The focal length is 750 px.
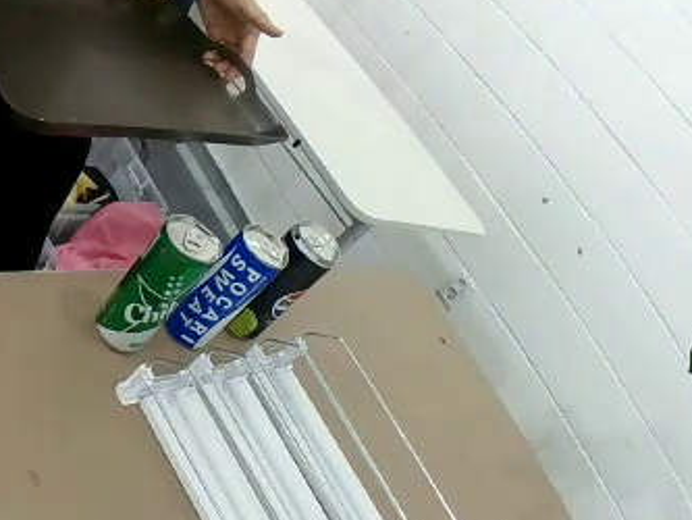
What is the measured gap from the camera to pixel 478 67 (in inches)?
86.53

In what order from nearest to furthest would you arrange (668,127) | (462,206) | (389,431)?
(389,431) < (462,206) < (668,127)

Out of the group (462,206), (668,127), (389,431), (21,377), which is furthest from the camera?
(668,127)

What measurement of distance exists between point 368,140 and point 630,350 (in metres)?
0.930

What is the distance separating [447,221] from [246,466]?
979 mm

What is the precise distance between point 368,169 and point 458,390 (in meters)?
0.507

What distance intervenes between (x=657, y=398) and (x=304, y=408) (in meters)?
1.411

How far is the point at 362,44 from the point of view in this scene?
2422 millimetres

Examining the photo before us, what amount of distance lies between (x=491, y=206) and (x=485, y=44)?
0.490 m

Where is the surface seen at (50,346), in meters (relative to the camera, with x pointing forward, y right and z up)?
(0.585, -0.242, -0.068)

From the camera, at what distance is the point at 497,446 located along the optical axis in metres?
1.044

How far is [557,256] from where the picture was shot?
2.038 meters

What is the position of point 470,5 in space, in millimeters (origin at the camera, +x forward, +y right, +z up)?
(2221, 394, 782)

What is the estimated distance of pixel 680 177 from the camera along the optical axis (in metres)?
1.870

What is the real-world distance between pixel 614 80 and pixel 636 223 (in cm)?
40.0

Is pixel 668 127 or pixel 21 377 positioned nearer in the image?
pixel 21 377

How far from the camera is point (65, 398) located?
0.562 meters

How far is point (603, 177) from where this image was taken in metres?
1.979

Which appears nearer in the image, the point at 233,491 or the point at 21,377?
the point at 21,377

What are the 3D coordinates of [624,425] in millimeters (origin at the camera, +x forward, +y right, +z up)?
(1904, 756, -418)

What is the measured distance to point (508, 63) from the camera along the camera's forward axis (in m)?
2.148

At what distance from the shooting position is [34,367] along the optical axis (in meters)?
0.557

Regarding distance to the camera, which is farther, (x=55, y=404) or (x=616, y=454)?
(x=616, y=454)
